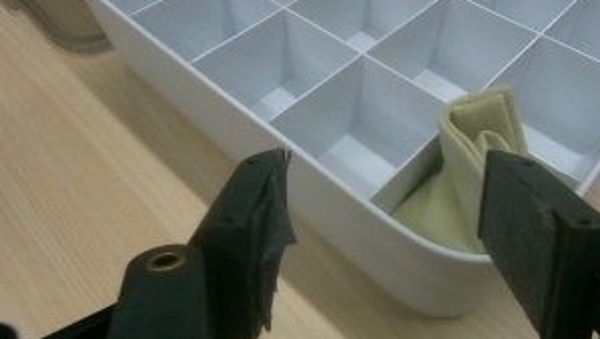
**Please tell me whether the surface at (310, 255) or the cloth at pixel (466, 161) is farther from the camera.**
The surface at (310, 255).

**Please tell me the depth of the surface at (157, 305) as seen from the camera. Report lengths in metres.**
Approximately 0.061 m.

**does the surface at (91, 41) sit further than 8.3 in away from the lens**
Yes.

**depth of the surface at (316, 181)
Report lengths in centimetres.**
Approximately 16.9 cm.

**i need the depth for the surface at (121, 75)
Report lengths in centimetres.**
Approximately 32.1 cm.

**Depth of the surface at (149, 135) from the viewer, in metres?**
Approximately 0.284 m.

